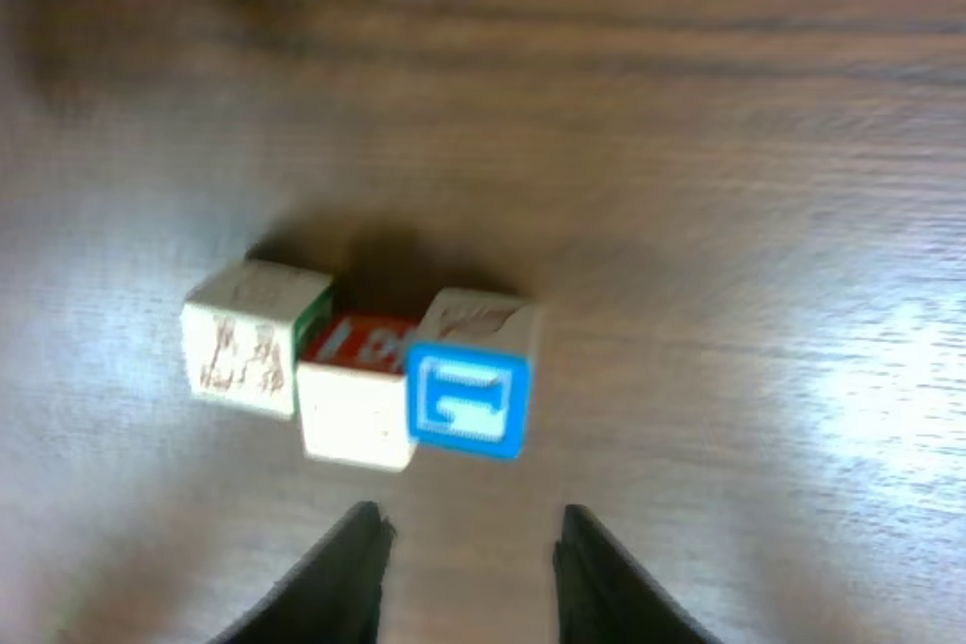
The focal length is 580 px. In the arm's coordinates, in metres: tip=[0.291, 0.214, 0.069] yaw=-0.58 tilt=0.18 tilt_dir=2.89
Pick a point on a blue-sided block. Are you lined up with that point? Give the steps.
Blue-sided block: pixel (469, 383)
Where the gripper would land: (503, 372)
Gap right in the picture ≈ -0.009 m
Gap up in the picture ≈ -0.005 m
Picture right, in the arm's axes = (cos(yaw), sin(yaw)) = (cos(-0.58), sin(-0.58)) = (0.836, -0.548)
Picture up, in the arm's axes = (-sin(yaw), cos(yaw)) = (0.548, 0.836)
Move = gap right × picture right + gap up × picture up = -0.009 × (0.836, -0.548) + (-0.005) × (0.548, 0.836) = (-0.010, 0.001) m
New position = tip + move = (0.291, 0.214) + (-0.010, 0.001) = (0.281, 0.215) m
Distance to move = √((-0.010)² + 0.001²) = 0.010 m
Lined up (within 0.02 m)? 0.010 < 0.02, so yes
